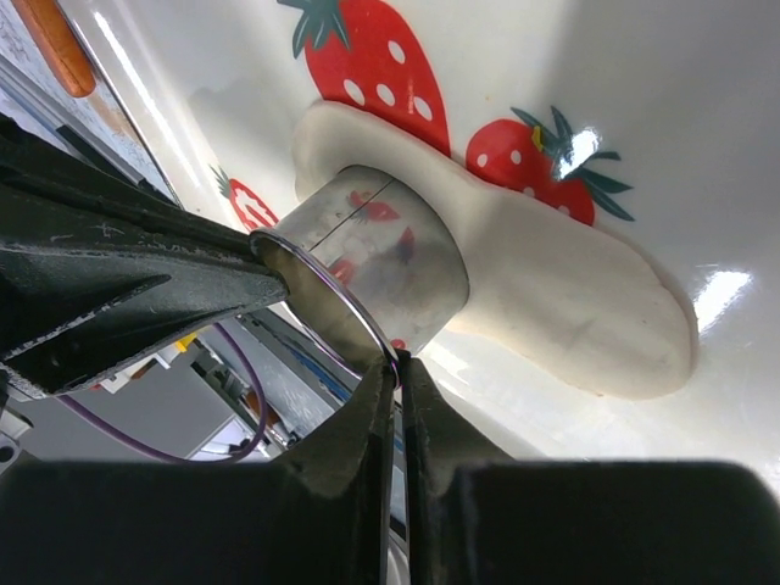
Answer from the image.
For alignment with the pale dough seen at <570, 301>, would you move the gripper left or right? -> I'm going with right.
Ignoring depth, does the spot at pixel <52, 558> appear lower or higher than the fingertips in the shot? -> In the shot, the spot at pixel <52, 558> appears lower than the fingertips.
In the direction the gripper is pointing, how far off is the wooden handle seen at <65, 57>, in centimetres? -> 18.3 cm or so.
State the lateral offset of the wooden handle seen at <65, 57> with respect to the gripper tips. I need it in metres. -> My estimate is 0.171 m to the left.
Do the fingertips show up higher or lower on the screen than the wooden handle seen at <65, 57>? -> The fingertips are lower in the picture.
